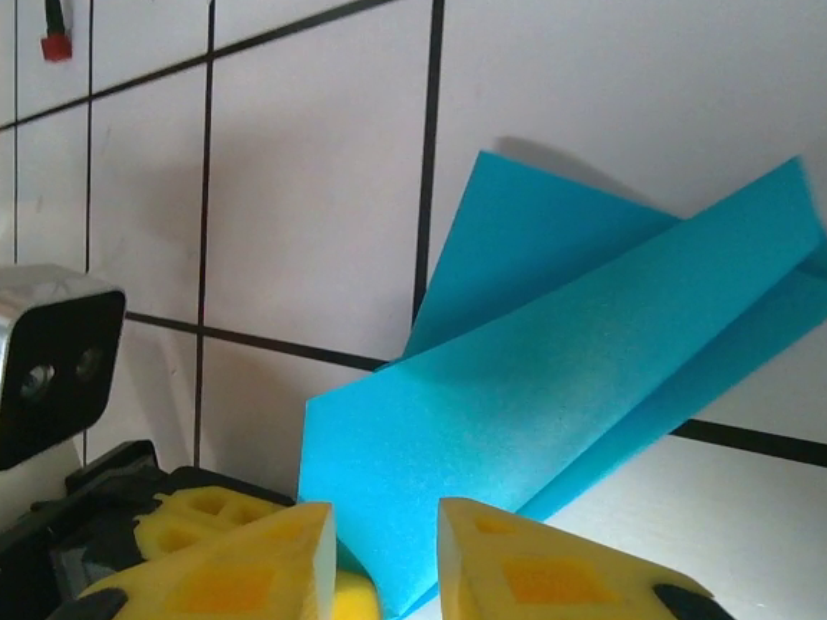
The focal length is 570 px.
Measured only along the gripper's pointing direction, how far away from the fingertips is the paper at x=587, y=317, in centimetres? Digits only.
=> 3.1
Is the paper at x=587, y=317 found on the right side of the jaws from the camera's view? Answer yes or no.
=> yes
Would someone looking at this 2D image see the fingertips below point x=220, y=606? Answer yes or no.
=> no
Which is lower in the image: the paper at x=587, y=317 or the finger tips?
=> the finger tips
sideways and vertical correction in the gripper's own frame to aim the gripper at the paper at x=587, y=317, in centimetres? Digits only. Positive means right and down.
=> [4.0, -2.4]
